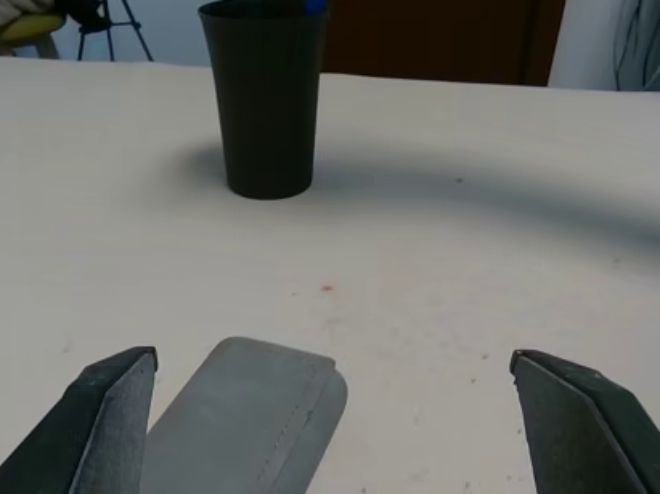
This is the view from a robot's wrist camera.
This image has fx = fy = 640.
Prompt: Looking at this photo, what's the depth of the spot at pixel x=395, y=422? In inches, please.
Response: 9.6 in

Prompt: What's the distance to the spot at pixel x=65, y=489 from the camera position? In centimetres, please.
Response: 7.2 cm

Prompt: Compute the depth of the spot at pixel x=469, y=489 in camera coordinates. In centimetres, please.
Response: 21.6 cm

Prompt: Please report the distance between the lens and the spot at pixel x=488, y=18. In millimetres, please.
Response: 1973 mm

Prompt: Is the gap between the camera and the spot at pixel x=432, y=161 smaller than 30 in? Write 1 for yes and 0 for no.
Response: 1

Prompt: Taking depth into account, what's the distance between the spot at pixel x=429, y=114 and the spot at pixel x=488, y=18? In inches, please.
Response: 61.2 in

